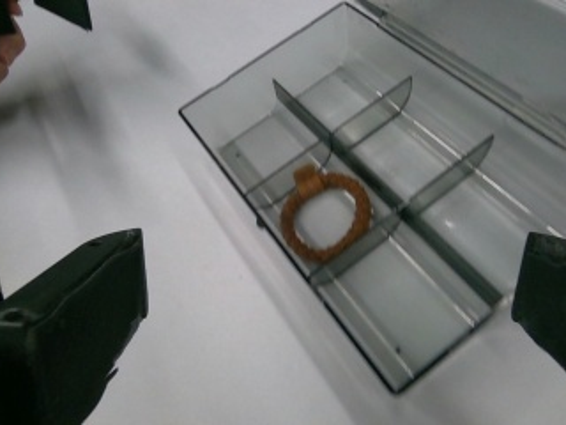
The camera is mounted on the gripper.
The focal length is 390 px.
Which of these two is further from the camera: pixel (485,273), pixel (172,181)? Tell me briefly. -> I'd go with pixel (172,181).
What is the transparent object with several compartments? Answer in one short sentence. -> It is a clear plastic divided box.
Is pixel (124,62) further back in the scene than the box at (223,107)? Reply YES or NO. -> YES
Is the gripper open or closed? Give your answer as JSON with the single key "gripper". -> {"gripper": "open"}
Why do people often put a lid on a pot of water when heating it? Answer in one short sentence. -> A lid traps heat, so the water boils faster.
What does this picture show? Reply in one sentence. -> A clear plastic organiser with dividers sits on a white surface, holding a braided brown ring in one of its compartments, with dark gripper fingers at the edges of the view.
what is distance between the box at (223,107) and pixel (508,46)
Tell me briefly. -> I'd say 0.185 metres.
